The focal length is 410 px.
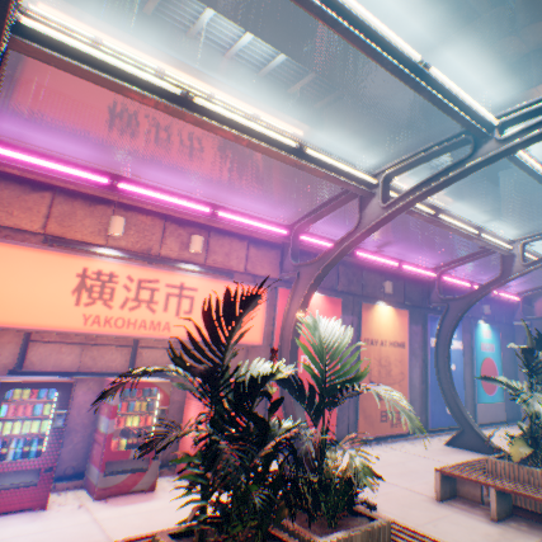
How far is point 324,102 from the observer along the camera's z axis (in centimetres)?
1988

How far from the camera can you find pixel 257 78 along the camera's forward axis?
60.8ft

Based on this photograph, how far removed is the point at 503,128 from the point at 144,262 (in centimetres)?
833

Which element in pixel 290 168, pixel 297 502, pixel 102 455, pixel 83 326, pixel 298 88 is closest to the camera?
pixel 297 502

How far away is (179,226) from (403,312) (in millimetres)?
9134

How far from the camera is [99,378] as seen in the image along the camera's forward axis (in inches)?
374

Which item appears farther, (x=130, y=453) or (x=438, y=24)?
(x=438, y=24)

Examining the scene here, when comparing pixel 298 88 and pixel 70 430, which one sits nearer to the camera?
pixel 70 430

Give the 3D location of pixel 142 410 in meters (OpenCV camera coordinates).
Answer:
(-2.52, 2.77, 9.04)

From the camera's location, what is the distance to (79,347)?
9330 mm

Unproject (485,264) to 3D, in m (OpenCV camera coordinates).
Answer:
(22.68, -0.72, 40.34)

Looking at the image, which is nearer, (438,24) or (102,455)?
(102,455)

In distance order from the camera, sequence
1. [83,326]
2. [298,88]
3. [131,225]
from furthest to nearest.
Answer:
[298,88]
[131,225]
[83,326]

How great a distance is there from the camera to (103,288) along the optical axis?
9.39 meters

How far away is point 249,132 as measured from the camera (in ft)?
24.2

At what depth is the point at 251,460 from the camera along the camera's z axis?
461cm

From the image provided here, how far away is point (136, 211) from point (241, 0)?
8338mm

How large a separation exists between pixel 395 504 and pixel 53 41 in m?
9.87

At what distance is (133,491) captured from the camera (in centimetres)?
878

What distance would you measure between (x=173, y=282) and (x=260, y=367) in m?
5.40

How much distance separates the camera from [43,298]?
28.8 feet

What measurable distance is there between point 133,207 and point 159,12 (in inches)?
421

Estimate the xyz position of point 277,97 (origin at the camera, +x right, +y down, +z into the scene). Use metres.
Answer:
(0.37, -8.52, 19.11)
